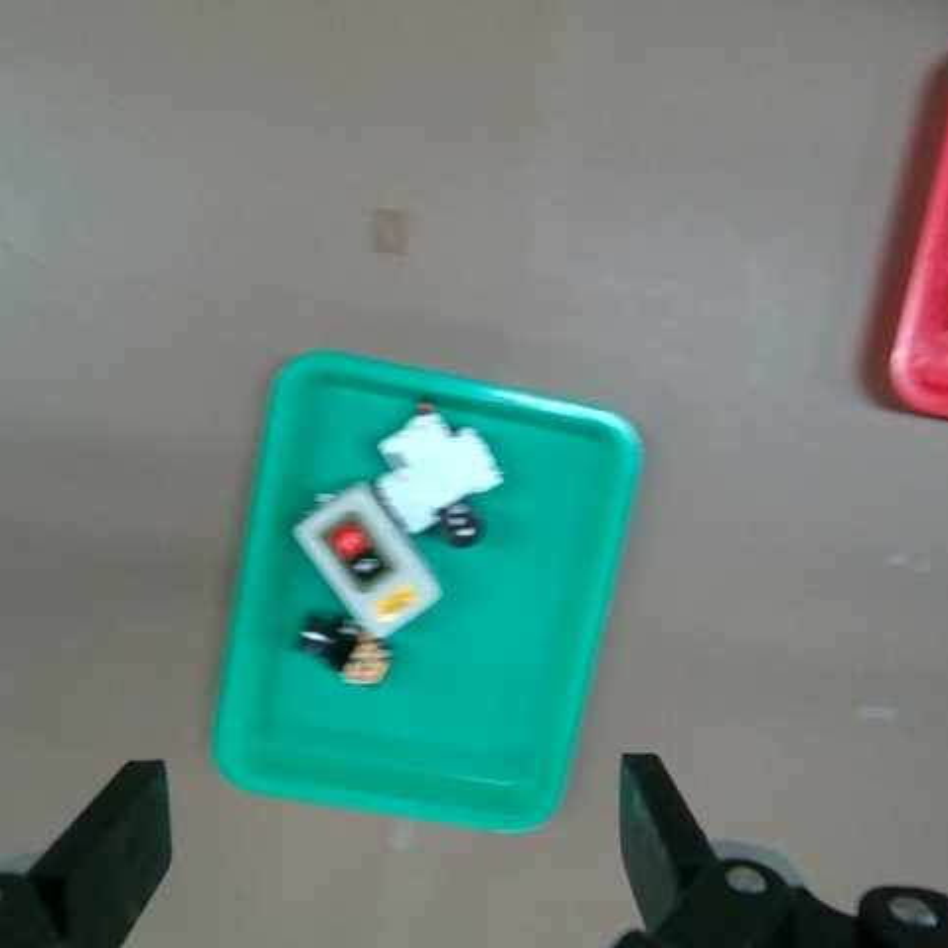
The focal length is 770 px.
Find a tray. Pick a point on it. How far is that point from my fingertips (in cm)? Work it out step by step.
Where the fingertips would meet: pixel (398, 771), depth ≈ 16.4 cm
Tray: pixel (465, 739), depth ≈ 59.9 cm
Ahead = object depth - fingertip depth = 59.9 - 16.4 = 43.5 cm
Right of the fingertips ≈ 2.5 cm
Down from the fingertips ≈ 13.9 cm
Distance = √(ahead² + right² + down²) = √(43.5² + 2.5² + 13.9²) = 45.7 cm
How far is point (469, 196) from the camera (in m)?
0.540
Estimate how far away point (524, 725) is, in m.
0.599
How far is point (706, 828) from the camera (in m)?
0.626
